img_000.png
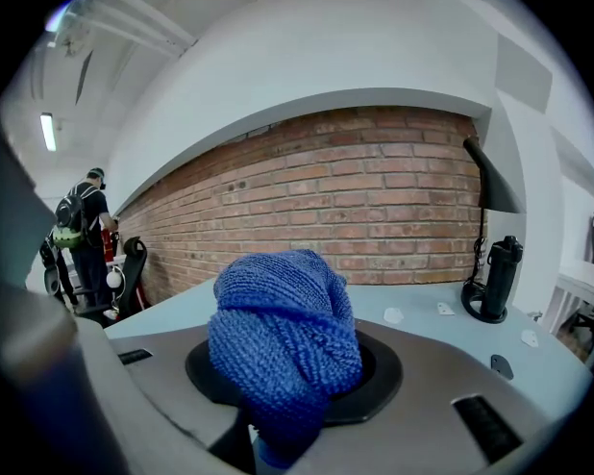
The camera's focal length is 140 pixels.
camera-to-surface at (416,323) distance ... 26.6cm.
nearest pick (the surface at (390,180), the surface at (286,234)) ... The surface at (390,180).
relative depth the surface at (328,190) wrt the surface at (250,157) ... -8.3cm.
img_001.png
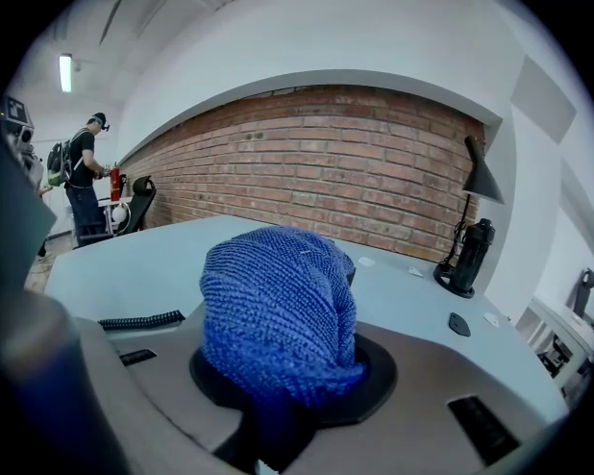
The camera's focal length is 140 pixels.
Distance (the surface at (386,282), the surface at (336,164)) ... 47.8cm.
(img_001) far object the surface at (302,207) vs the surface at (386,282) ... The surface at (302,207).
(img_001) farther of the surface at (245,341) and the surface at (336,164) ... The surface at (336,164).
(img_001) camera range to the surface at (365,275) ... 34.0cm.
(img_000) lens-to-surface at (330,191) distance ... 51.8cm.
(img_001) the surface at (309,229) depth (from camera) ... 65.7cm.
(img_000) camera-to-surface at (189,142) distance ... 54.8cm.
